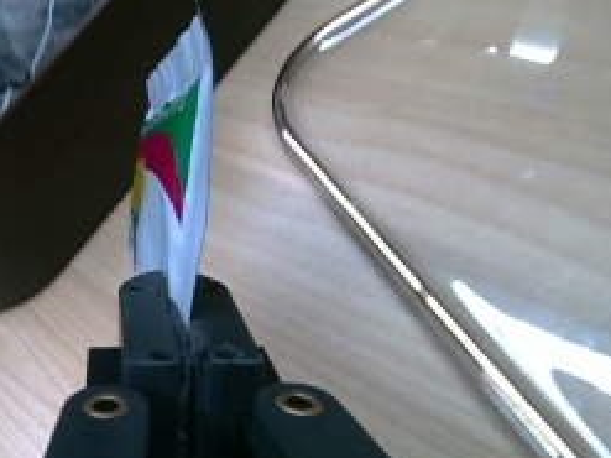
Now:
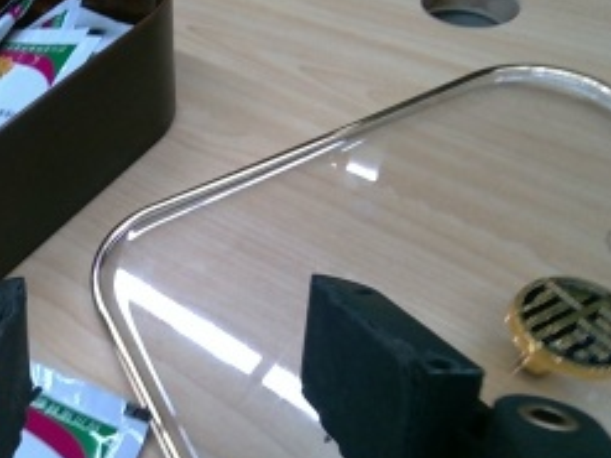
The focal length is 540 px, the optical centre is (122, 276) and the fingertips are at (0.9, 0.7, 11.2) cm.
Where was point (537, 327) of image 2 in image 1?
out of view
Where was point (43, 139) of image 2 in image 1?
out of view
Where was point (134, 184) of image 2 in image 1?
[305, 6]
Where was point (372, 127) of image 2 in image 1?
out of view
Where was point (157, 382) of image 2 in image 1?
[373, 207]
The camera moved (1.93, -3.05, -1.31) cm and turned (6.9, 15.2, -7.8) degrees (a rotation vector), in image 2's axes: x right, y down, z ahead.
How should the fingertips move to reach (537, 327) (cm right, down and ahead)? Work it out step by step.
In image 1: out of view, so can't triangulate
Depth ≈ 16.0 cm
Right of the camera = (x - centre x) · depth / focal length = (537 - 122) · 16.0 / 540 = 12.3 cm
Down from the camera = (y - centre y) · depth / focal length = (327 - 276) · 16.0 / 540 = 1.5 cm
Offset = (right, down, depth) - fingertips = (12.3, 1.5, 16.0) - (0.9, 0.7, 11.2) = (11.4, 0.8, 4.8) cm
Is that point where the fingertips would close? no
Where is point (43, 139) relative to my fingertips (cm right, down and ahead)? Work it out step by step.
In image 1: out of view, so can't triangulate
Depth ≈ 20.1 cm
Right of the camera = (x - centre x) · depth / focal length = (43 - 122) · 20.1 / 540 = -2.9 cm
Down from the camera = (y - centre y) · depth / focal length = (139 - 276) · 20.1 / 540 = -5.1 cm
Offset = (right, down, depth) - fingertips = (-2.9, -5.1, 20.1) - (0.9, 0.7, 11.2) = (-3.8, -5.8, 8.9) cm
Is that point where the fingertips would close? no
